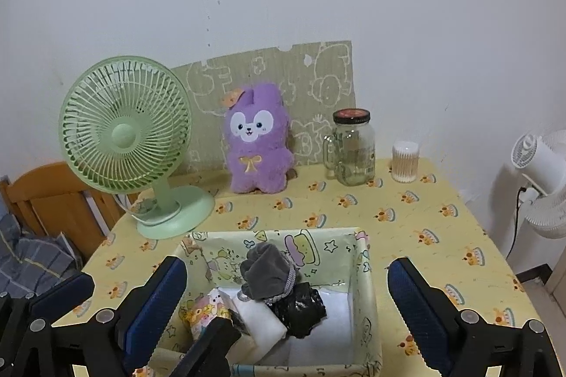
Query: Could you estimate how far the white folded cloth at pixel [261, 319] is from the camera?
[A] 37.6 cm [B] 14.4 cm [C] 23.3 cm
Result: C
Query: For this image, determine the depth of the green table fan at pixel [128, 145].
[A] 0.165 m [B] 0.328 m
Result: B
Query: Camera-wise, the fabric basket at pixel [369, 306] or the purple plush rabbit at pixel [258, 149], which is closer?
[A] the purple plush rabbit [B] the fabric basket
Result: B
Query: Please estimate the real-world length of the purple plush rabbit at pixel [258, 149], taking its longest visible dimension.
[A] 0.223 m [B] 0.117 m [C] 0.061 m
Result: A
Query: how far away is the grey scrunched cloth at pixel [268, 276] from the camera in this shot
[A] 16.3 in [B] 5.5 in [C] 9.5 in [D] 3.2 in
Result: C
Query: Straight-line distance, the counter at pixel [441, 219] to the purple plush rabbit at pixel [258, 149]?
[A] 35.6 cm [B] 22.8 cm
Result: A
